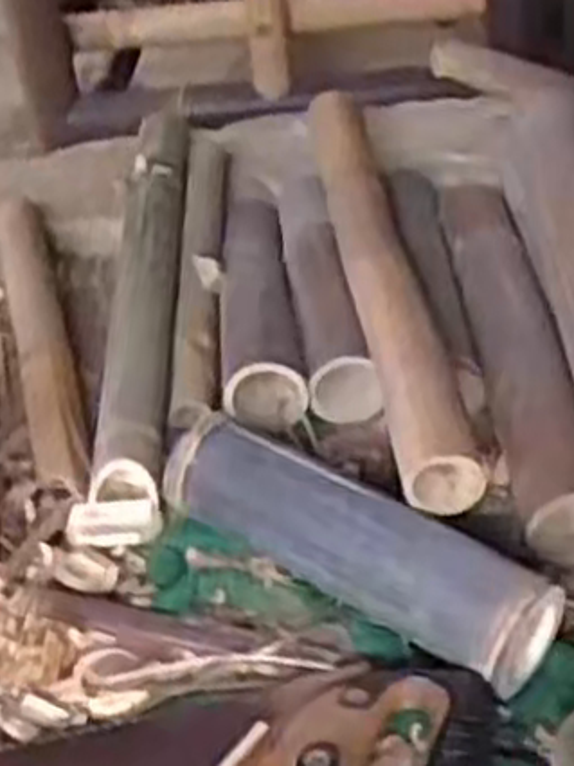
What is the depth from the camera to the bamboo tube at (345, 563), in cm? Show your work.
Edge pixels: (179, 437), (550, 649)
Actual size across the line of sight ≈ 27.8 cm
Size in the image = √((550 − 179)² + (649 − 437)²) = 427 px
Focal length ≈ 1290 px
Depth = focal length × actual size / size in the image = 1290 × 27.8 / 427 = 84.0 cm
